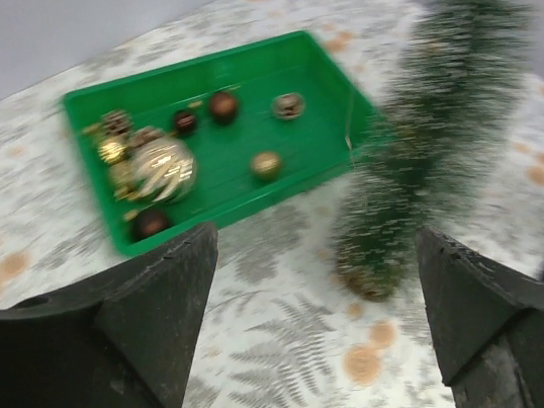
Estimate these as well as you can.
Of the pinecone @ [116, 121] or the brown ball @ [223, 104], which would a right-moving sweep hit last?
The brown ball
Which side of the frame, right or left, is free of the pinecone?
Right
